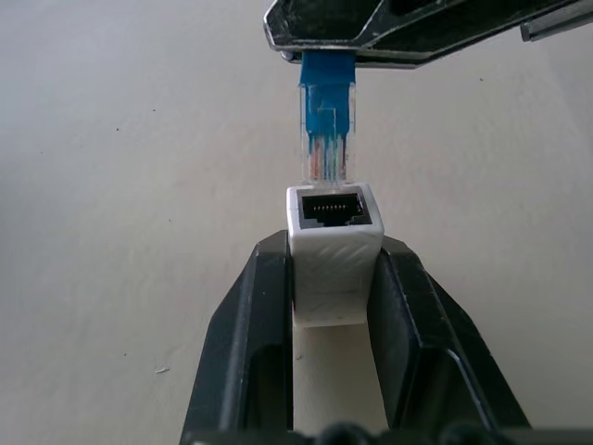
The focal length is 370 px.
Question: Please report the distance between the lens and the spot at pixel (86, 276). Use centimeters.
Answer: ~11.6 centimeters.

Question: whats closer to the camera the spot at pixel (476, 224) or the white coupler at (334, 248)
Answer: The white coupler at (334, 248).

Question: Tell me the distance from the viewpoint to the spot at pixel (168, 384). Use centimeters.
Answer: ~9.5 centimeters.

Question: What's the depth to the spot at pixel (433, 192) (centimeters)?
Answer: ~13.2 centimeters.

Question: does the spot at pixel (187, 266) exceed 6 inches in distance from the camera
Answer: No.

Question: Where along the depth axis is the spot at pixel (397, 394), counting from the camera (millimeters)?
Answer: ~66 millimeters.

